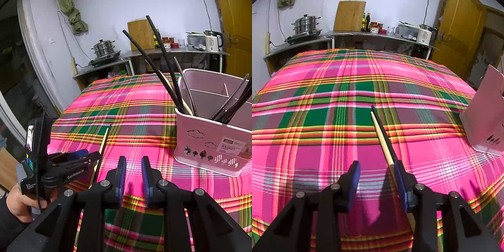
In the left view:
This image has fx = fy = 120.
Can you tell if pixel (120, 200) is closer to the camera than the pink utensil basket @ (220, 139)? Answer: Yes.
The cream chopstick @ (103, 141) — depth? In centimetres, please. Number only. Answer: 29.1
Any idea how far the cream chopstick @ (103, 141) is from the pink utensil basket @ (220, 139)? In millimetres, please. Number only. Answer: 248
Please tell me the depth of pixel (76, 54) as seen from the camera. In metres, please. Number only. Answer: 1.297
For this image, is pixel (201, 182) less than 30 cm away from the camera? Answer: Yes.
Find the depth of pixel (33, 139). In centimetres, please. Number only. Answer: 12.4
